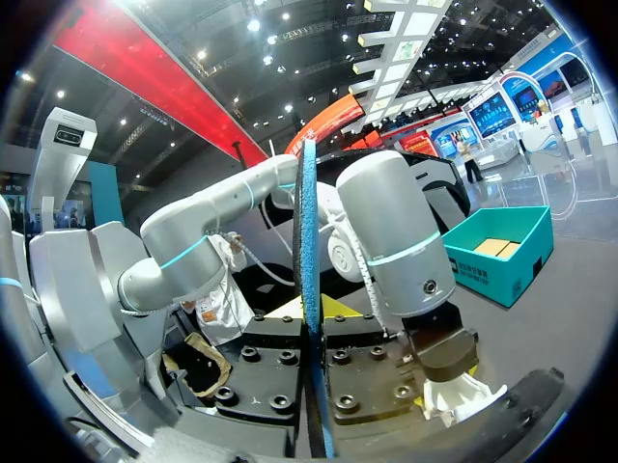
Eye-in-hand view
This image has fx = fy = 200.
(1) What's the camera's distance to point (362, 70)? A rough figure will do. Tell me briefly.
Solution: Point (362, 70) lies at roughly 203 in from the camera.
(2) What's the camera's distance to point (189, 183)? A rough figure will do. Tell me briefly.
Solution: Point (189, 183) lies at roughly 240 in from the camera.
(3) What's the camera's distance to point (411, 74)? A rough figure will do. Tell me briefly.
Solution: Point (411, 74) lies at roughly 212 in from the camera.
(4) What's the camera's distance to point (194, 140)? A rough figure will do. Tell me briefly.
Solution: Point (194, 140) lies at roughly 212 in from the camera.
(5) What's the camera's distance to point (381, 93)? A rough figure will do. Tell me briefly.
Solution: Point (381, 93) lies at roughly 242 in from the camera.
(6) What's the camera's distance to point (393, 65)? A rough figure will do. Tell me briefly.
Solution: Point (393, 65) lies at roughly 194 in from the camera.
